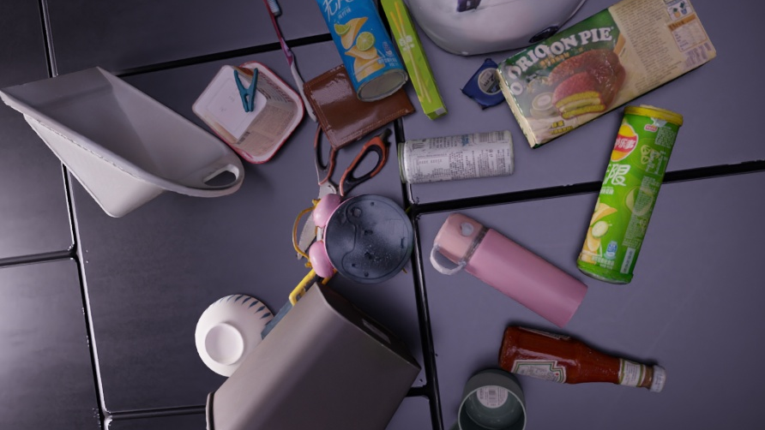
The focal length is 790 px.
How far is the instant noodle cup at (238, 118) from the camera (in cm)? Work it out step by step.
Edges: (213, 77), (286, 141)
Actual size across the line of sight ≈ 12.9 cm
Size in pixels = √((286 − 213)² + (141 − 77)²) = 97 px
Depth = focal length × actual size / size in pixels = 790 × 12.9 / 97 = 105.1 cm
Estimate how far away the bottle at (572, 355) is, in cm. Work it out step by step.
Edges: (500, 346), (666, 379)
Actual size across the line of sight ≈ 21.8 cm
Size in pixels = √((666 − 500)² + (379 − 346)²) = 169 px
Depth = focal length × actual size / size in pixels = 790 × 21.8 / 169 = 101.9 cm
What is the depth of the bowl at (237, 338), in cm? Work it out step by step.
Edges: (256, 298), (202, 362)
Actual size across the line of sight ≈ 11.7 cm
Size in pixels = √((256 − 202)² + (362 − 298)²) = 84 px
Depth = focal length × actual size / size in pixels = 790 × 11.7 / 84 = 110.0 cm
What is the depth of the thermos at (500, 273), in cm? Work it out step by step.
Edges: (436, 234), (581, 303)
Actual size across the line of sight ≈ 20.7 cm
Size in pixels = √((581 − 436)² + (303 − 234)²) = 161 px
Depth = focal length × actual size / size in pixels = 790 × 20.7 / 161 = 101.6 cm
